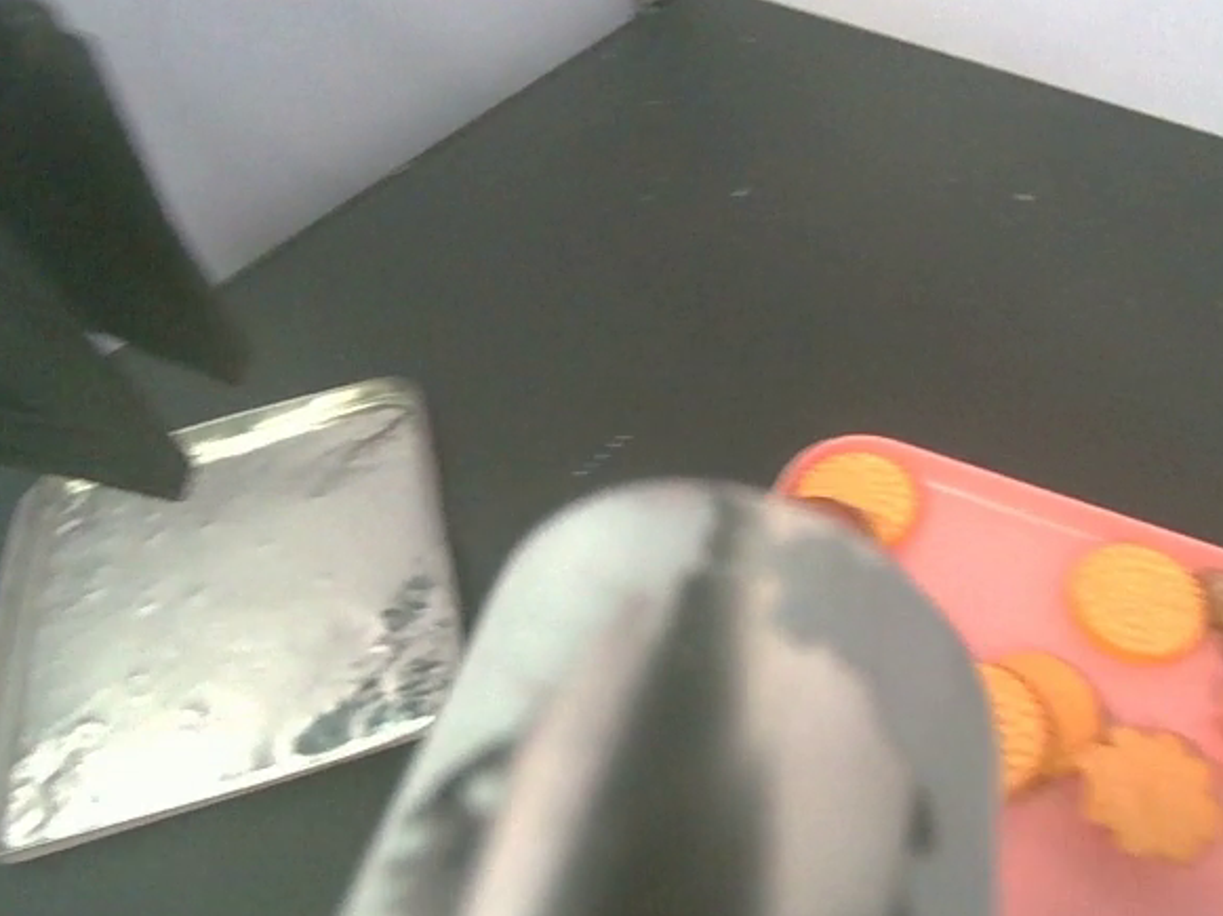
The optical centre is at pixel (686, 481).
Tell me the coordinates of the orange cookie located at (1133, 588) in the camera's frame of reference, where the axes are x forward, y left, z up, in cm.
32.6, -16.1, -3.9
